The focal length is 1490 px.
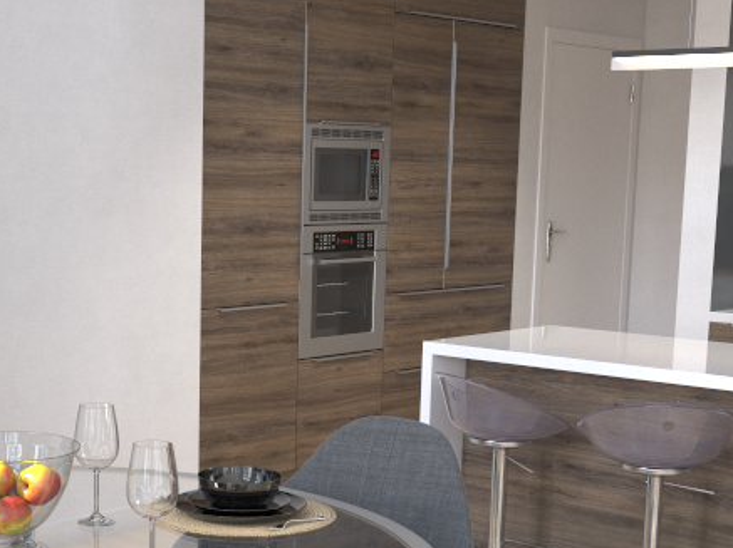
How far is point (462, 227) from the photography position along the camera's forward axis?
286 inches

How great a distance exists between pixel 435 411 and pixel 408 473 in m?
1.91

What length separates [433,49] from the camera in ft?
22.9

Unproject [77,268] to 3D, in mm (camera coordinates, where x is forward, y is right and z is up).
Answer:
(5382, -1051, 21)

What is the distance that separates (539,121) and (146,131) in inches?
107

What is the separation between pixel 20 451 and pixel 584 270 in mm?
5915

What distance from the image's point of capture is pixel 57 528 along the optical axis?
8.63 ft

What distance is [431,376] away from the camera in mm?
5022

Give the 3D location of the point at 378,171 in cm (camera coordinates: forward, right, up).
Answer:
(673, 5, 45)

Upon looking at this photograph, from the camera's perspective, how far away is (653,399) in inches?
187

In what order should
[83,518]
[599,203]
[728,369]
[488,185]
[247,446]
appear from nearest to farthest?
[83,518]
[728,369]
[247,446]
[488,185]
[599,203]

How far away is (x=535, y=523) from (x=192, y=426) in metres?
1.56

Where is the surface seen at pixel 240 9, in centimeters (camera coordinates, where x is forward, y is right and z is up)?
(597, -50, 104)

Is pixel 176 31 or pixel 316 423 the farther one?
pixel 316 423

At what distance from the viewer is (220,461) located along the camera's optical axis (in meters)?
6.04

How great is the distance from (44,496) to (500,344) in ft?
9.20

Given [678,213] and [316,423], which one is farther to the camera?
[678,213]

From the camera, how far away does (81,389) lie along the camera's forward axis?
214 inches

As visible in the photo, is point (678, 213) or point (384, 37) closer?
point (384, 37)

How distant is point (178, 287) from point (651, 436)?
2196 millimetres

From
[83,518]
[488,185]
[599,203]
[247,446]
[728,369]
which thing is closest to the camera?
[83,518]

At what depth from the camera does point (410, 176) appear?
692cm

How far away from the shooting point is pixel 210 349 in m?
5.96
